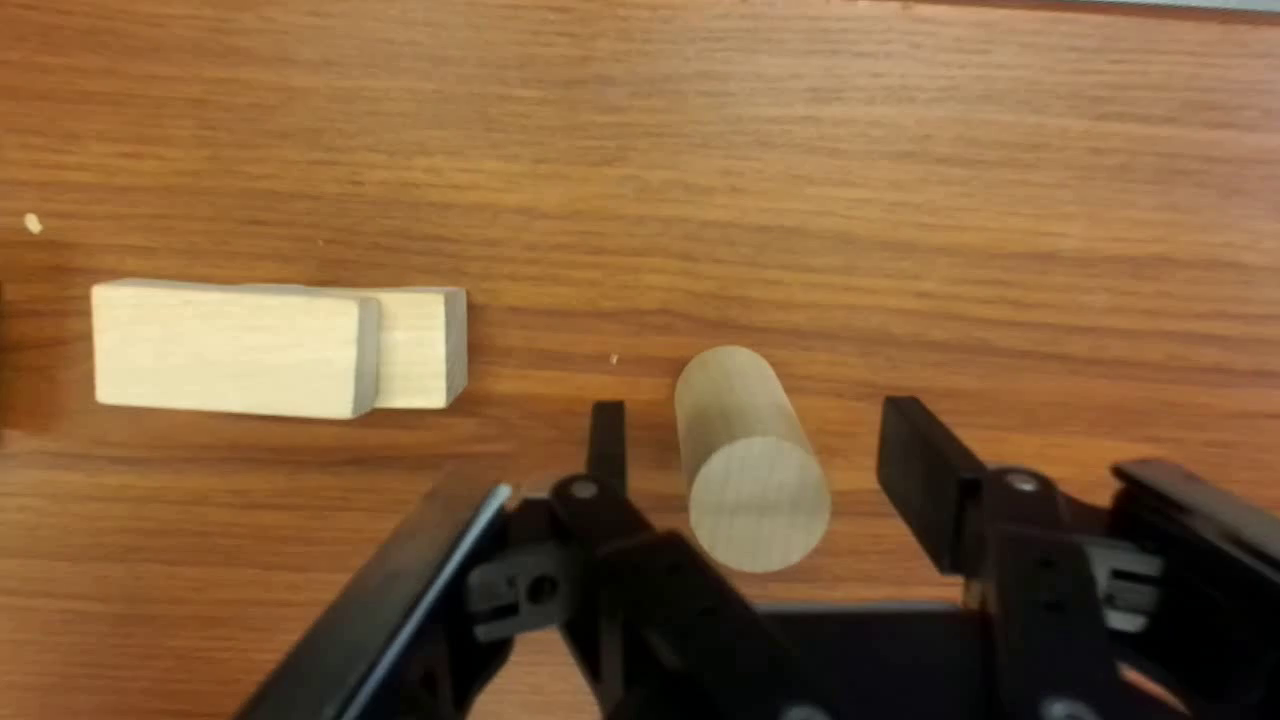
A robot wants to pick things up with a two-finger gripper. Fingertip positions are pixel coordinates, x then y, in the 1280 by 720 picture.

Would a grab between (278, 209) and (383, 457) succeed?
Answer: Yes

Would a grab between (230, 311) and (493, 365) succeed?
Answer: No

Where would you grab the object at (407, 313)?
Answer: [[316, 240], [318, 425]]

